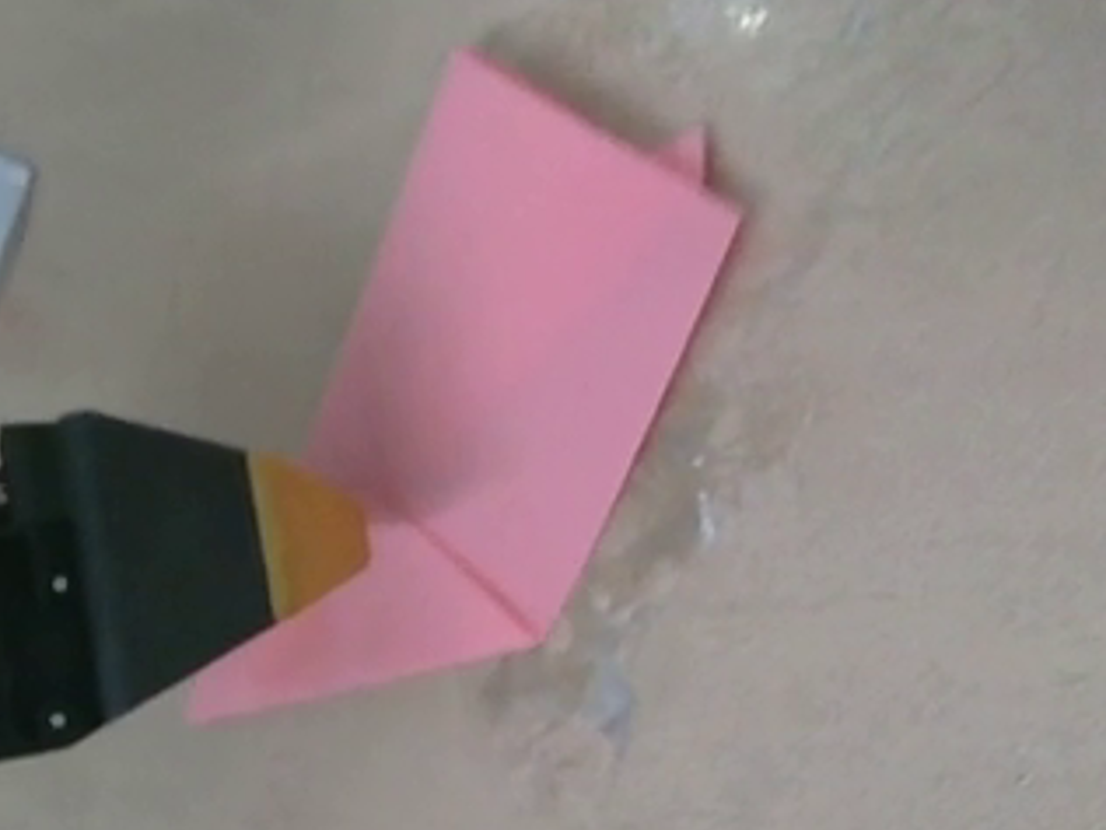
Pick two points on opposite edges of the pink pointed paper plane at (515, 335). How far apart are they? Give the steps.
True size ≈ 14.2 cm
Endpoints: (371, 683), (601, 130)
Size in the image = √((601 - 371)² + (683 - 130)²) = 599 px
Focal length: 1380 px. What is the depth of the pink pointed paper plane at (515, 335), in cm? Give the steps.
Depth = focal length · true size / size in the image = 1380 · 14.2 / 599 = 32.7 cm
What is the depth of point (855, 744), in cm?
25.0
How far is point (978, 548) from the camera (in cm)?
23.8
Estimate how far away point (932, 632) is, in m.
0.242
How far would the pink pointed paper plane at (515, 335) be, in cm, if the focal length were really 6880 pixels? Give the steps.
Depth = focal length · true size / size in the image = 6880 · 14.2 / 599 = 163.1 cm
